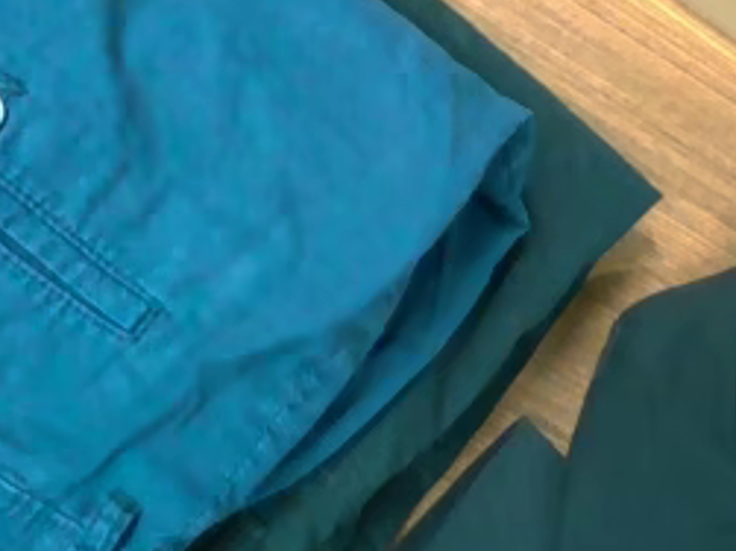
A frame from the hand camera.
camera-to-point (499, 288) minus camera-to-point (121, 253)?
A: 12.2 centimeters
B: 23.8 centimeters
C: 6.3 centimeters
C
Estimate how far from the lens point (417, 139) is.
A: 7.4 centimeters
B: 30.9 centimeters
C: 3.6 centimeters
D: 15.1 centimeters
B
Find the real distance, not the image one, between point (458, 177) and point (77, 183).
A: 19.1 centimeters
B: 11.3 centimeters
C: 6.7 centimeters
B
Depth estimate for point (458, 177), please.
A: 59.0 centimeters
B: 8.2 centimeters
C: 30.6 centimeters
D: 15.9 centimeters
C
How far does the camera sit from point (109, 470)?
A: 41.2 centimeters
B: 27.5 centimeters
B
What's the distance from my viewpoint to point (297, 42)?
A: 31.5 centimeters
B: 7.1 centimeters
C: 14.9 centimeters
D: 66.5 centimeters
A
